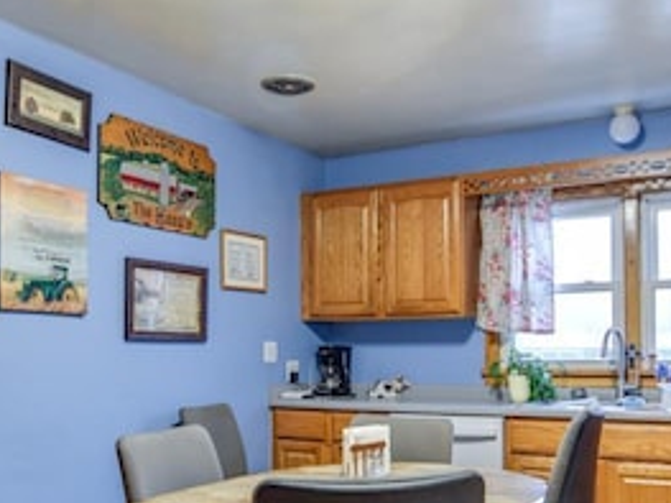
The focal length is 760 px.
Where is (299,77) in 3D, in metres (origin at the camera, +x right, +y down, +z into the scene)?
(-0.15, -0.74, 3.50)

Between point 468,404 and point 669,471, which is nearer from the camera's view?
point 669,471

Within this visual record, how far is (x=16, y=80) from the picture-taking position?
9.86ft

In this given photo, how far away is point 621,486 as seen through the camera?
126 inches

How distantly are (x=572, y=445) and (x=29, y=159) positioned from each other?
2268 millimetres

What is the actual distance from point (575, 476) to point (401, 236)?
7.99 ft

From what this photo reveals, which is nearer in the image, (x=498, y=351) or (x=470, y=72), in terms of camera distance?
(x=470, y=72)

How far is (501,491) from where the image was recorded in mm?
2262

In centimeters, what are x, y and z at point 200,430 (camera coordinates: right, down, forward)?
(-47, 63, 263)

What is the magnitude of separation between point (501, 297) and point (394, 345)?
0.75m

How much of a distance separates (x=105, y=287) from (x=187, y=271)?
496mm

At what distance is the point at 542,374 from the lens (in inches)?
151

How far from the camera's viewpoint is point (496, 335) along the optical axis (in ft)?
13.8

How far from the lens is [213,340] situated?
3.87 meters

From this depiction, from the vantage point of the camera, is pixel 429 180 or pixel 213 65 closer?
pixel 213 65

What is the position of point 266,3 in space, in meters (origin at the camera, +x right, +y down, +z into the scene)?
(-0.23, -0.84, 2.78)

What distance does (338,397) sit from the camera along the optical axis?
4.32 meters

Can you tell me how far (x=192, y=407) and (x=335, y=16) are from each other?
1.88m

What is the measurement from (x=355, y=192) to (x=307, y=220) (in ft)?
1.17

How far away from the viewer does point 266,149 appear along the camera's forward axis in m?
4.42

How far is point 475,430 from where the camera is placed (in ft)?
11.7
